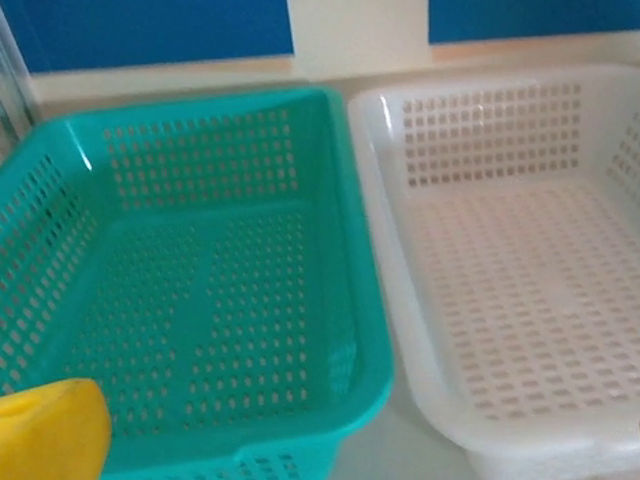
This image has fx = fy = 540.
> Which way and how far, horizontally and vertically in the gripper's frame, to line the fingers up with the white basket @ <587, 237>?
17.8 centimetres right and 14.0 centimetres down
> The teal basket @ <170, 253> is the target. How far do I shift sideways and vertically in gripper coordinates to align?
17.1 centimetres left and 16.5 centimetres down
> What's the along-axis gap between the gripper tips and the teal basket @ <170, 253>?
32.7 centimetres
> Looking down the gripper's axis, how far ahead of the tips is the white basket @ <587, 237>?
31.5 centimetres
